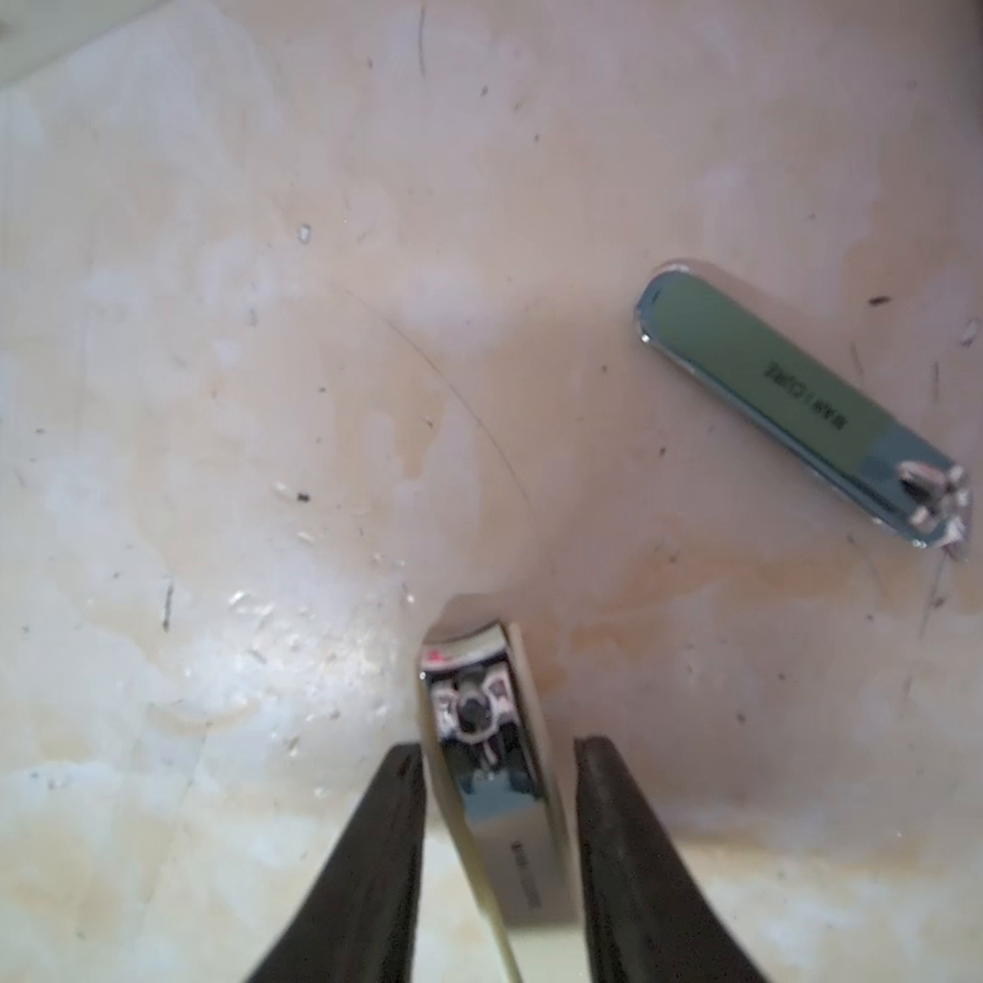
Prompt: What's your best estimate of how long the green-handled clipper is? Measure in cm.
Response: About 6.5 centimetres.

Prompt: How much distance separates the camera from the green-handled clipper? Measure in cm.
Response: About 8.8 centimetres.

